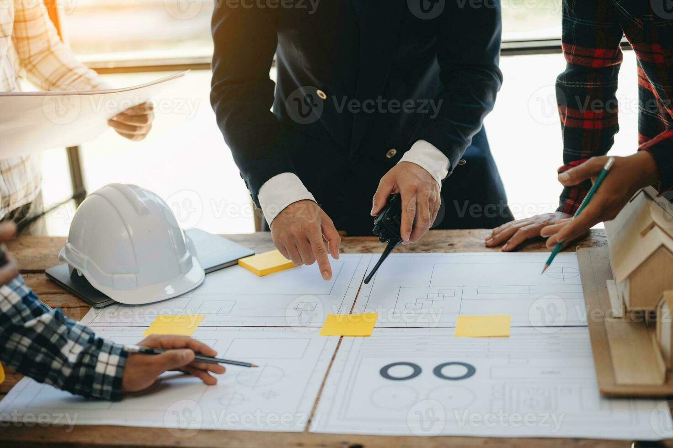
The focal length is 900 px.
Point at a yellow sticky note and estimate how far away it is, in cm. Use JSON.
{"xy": [174, 324], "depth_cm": 126.7}
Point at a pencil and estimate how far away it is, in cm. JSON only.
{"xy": [198, 356], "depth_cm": 112.2}
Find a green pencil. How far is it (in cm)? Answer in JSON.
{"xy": [582, 206], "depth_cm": 117.5}
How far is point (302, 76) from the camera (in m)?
1.548
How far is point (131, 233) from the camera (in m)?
1.332
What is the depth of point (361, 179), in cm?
159.3
